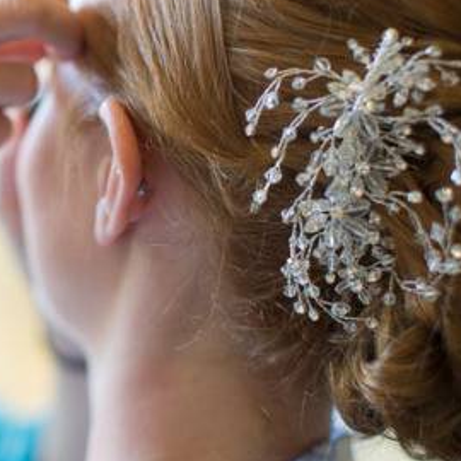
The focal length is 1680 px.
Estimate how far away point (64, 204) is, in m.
0.75
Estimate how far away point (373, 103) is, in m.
0.64
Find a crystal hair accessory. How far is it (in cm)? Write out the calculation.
Location: (371, 176)
Edge pixels: (347, 326), (391, 29)
Apparent span = √((391 − 347)² + (326 − 29)²) = 300 px
Actual span ≈ 11.6 cm
Distance = focal length × actual span / apparent span = 1680 × 11.6 / 300 = 65.0 cm
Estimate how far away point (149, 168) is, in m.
0.71
